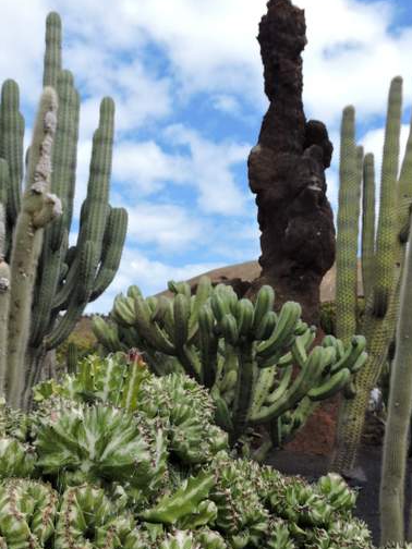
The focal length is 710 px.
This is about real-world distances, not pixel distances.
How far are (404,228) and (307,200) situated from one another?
4.78 m

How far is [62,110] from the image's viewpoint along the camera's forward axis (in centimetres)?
1107

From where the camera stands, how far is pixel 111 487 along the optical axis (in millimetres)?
2215

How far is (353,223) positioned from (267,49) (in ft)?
20.0

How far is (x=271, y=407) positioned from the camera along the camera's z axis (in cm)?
740

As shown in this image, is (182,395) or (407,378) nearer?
(182,395)

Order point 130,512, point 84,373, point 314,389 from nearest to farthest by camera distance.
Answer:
point 130,512, point 84,373, point 314,389

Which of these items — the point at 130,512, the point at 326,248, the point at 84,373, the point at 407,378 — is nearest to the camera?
the point at 130,512

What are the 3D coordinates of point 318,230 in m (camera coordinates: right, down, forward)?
(2.21, -0.86, 14.05)

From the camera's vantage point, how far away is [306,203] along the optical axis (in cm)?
1421

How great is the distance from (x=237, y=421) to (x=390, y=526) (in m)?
2.19

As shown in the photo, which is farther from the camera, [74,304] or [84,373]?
[74,304]

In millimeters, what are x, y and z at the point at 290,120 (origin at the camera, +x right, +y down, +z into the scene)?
(1778, -3238, 15173)

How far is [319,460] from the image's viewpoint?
11.5m

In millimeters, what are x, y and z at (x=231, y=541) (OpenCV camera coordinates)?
(101, 1055, 2755)

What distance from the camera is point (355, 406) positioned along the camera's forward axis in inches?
386

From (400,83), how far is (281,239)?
16.1ft

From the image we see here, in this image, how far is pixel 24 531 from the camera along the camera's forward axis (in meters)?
1.85

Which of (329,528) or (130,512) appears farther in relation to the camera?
(329,528)

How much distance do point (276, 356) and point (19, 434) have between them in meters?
4.54

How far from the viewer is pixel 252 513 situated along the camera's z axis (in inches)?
112

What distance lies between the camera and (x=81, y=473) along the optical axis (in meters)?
2.14

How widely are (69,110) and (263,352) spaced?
6123 mm
